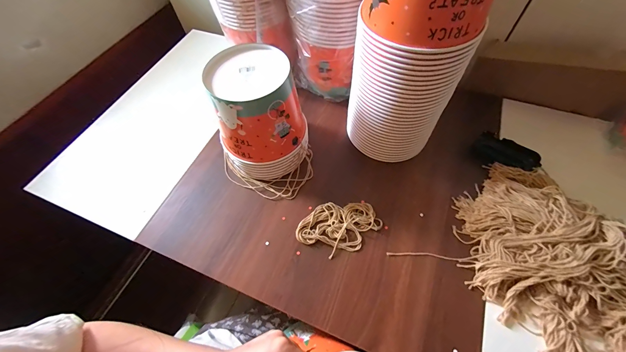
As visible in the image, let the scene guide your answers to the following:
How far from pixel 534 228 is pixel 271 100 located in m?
0.438

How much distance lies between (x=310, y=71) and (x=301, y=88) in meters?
0.061

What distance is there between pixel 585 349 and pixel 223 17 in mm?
801

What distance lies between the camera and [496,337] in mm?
364

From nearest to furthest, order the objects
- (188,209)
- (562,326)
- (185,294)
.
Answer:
1. (562,326)
2. (188,209)
3. (185,294)

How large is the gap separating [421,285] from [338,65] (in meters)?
0.427

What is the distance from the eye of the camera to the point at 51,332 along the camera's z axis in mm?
271

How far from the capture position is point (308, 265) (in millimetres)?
425

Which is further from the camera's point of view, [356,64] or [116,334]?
[356,64]

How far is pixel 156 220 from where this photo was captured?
47.4 centimetres

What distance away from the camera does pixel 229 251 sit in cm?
44.2

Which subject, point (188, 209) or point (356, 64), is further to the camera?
point (188, 209)

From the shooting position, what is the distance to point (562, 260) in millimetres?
368

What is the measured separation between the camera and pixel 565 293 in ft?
1.178

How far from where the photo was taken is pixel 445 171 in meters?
0.508

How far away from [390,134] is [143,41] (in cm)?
95.6

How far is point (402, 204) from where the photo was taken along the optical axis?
1.553 feet

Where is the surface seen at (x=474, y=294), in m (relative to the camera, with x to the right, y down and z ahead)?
(0.242, 0.177, 0.393)

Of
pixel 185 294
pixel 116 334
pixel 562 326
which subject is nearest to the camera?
pixel 116 334

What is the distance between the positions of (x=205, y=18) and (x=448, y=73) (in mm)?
1071

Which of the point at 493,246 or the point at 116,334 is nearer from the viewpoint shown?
the point at 116,334

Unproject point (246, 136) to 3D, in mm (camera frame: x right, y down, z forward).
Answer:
(-105, -62, 416)

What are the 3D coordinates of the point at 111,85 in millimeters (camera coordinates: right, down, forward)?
(-680, -306, 890)
